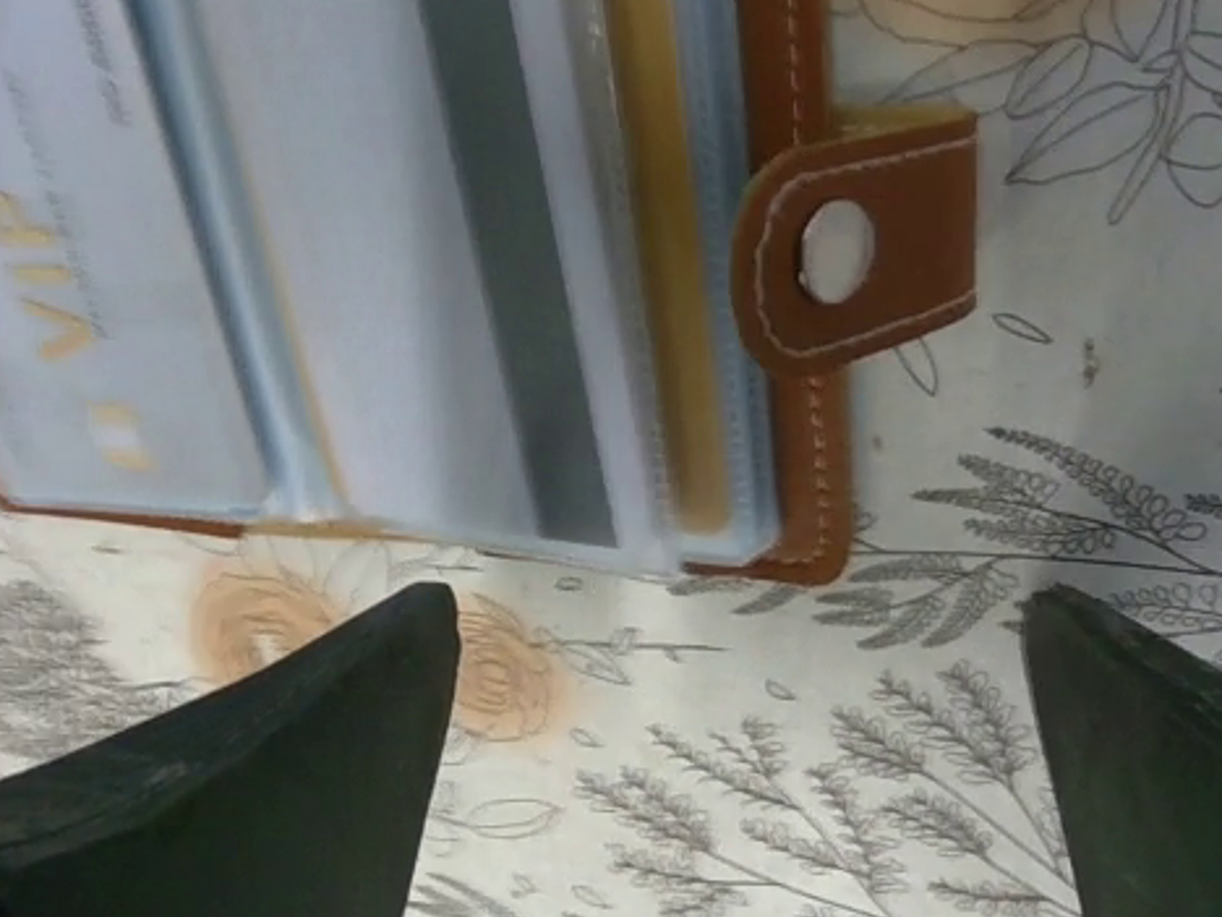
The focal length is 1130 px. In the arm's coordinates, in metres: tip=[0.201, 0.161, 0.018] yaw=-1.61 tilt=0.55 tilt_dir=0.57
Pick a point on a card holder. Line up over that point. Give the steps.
Card holder: at (343, 147)
Where the gripper would land: (771, 573)
Error right in the picture ≈ -0.050 m
Error up in the picture ≈ 0.059 m
Picture right, in the arm's axes = (cos(yaw), sin(yaw)) = (cos(-1.61), sin(-1.61)) = (-0.039, -0.999)
Picture up, in the arm's axes = (-sin(yaw), cos(yaw)) = (0.999, -0.039)
Move = error right × picture right + error up × picture up = -0.050 × (-0.039, -0.999) + 0.059 × (0.999, -0.039) = (0.061, 0.048) m
New position = tip + move = (0.201, 0.161) + (0.061, 0.048) = (0.262, 0.209) m
Length of the move = √(0.061² + 0.048²) = 0.078 m
Lined up to begin with (within 0.02 m)? 0.078 ≥ 0.02, so no
